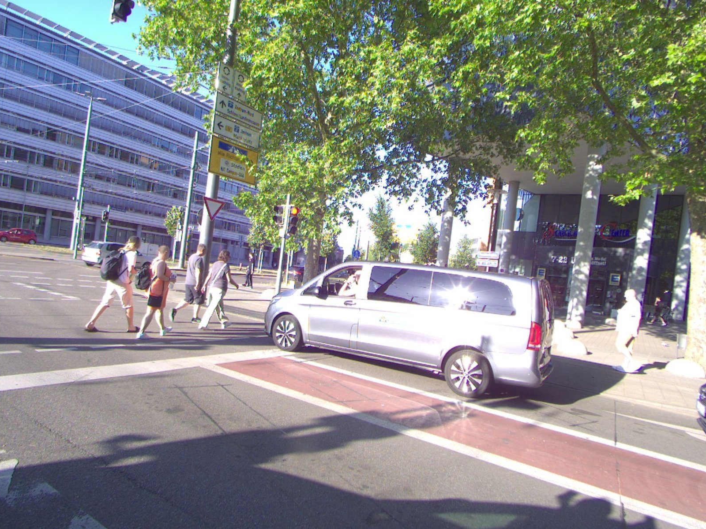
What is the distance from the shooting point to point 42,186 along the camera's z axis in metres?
52.7

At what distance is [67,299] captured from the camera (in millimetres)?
11025

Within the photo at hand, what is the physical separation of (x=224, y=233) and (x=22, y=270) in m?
61.4

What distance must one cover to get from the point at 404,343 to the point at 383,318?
1.73 feet

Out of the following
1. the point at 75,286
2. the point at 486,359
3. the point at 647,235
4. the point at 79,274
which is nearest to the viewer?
the point at 486,359

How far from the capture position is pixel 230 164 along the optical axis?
587 inches

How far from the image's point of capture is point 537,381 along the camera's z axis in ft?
19.8

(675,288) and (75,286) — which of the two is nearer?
(75,286)

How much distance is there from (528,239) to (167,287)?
121 feet

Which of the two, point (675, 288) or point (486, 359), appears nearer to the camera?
point (486, 359)

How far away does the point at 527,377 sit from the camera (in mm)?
6057

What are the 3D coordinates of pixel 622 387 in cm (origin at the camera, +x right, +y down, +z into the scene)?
(520, 229, 847)

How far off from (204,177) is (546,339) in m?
73.3

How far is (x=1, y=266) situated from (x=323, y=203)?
519 inches

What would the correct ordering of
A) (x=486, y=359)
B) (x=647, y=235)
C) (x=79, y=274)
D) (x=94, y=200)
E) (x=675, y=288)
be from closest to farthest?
(x=486, y=359) → (x=79, y=274) → (x=647, y=235) → (x=675, y=288) → (x=94, y=200)

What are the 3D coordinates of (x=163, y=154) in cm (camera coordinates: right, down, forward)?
(-2862, -1598, 6561)

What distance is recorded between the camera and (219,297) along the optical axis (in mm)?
9417

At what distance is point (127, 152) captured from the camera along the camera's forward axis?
201 feet

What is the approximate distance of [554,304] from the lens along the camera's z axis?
7.04 meters

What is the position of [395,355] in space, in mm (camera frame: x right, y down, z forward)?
(679, 1429, 7060)

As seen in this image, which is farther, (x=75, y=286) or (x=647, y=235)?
(x=647, y=235)

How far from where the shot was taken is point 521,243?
39.4 meters

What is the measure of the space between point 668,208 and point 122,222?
210 feet
